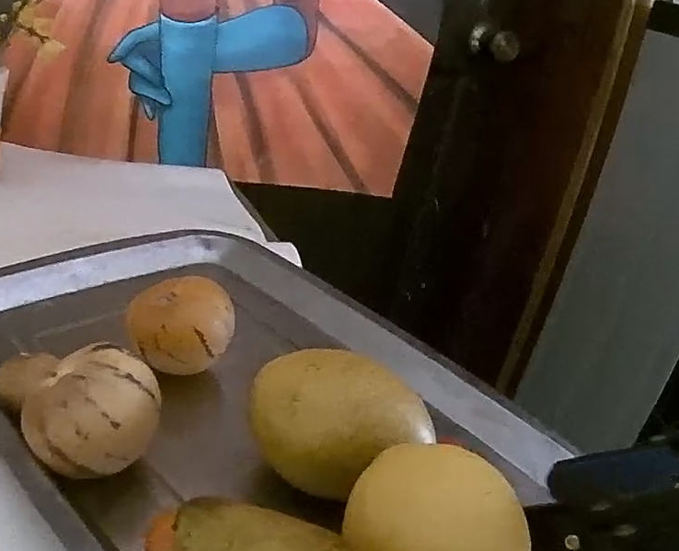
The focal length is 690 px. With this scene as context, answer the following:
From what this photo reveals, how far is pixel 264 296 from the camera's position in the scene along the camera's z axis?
1.271ft

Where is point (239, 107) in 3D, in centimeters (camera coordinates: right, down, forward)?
(-12.9, -23.1, 89.9)

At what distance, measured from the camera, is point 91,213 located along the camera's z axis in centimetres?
47.6

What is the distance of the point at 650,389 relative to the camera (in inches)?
29.19

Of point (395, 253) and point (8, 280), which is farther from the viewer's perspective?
point (395, 253)

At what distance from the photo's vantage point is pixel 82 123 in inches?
32.62

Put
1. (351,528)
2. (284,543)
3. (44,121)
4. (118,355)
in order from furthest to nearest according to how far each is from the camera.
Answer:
1. (44,121)
2. (118,355)
3. (351,528)
4. (284,543)

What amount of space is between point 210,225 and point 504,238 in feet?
1.983

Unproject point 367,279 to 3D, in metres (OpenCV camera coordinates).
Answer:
(0.045, 0.005, 1.100)

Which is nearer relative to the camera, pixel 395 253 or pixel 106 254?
pixel 106 254

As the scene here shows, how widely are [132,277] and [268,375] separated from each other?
0.171m

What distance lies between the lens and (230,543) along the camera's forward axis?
0.154 meters

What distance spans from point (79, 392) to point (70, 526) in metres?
0.045

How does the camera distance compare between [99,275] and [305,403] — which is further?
[99,275]

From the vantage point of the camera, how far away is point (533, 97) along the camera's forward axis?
37.48 inches

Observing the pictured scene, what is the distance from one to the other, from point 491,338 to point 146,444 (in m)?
0.848

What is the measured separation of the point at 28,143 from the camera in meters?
0.812

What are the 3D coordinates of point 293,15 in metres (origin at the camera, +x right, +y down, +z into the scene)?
(-0.054, -0.353, 0.869)

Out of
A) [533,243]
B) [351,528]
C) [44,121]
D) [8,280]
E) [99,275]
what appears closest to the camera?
[351,528]

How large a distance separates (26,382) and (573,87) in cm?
83.4

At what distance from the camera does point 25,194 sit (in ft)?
1.602

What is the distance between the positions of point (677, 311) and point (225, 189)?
1.671 feet

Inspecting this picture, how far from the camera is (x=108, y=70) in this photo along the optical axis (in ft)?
2.664
